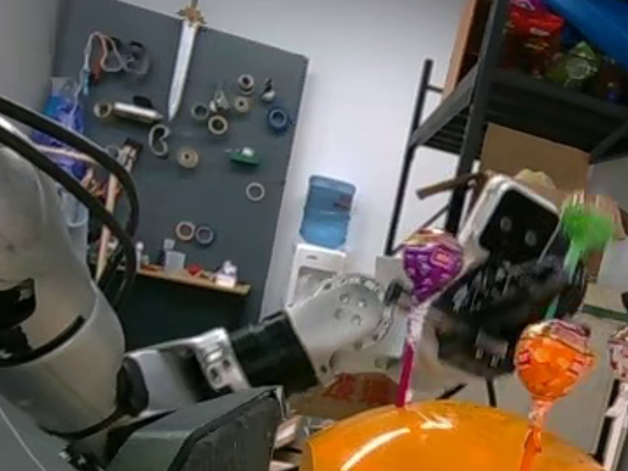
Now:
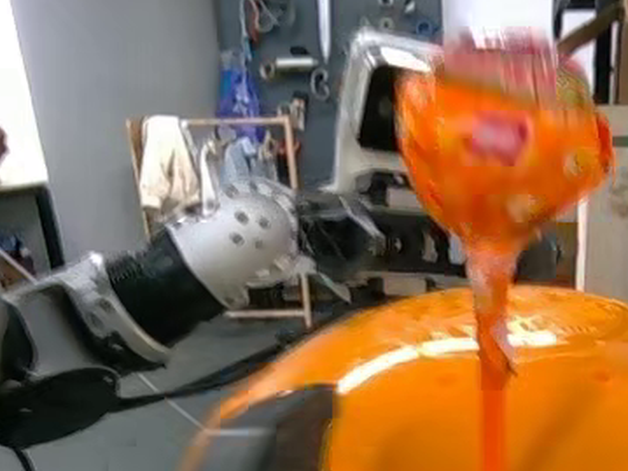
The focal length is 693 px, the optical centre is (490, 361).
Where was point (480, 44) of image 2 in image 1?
moved
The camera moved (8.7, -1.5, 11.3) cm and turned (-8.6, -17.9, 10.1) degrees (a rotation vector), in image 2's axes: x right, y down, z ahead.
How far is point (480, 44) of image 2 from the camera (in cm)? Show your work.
Same point in image 1: it moved, so can't triangulate
Depth ≈ 9.4 cm
